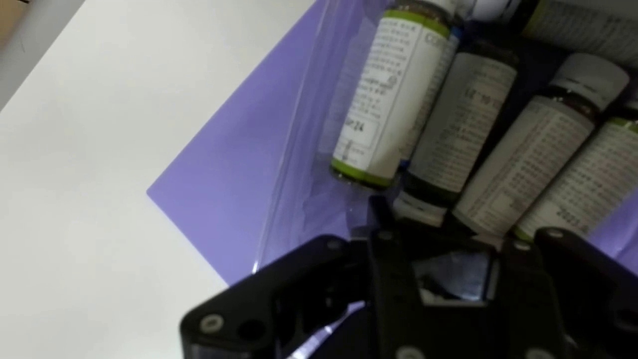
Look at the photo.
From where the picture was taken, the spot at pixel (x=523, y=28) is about 138 mm away.
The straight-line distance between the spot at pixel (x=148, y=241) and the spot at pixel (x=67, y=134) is 77 mm.
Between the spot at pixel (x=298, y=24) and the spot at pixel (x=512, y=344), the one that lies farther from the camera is the spot at pixel (x=298, y=24).
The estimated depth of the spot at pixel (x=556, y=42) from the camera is 137 mm.
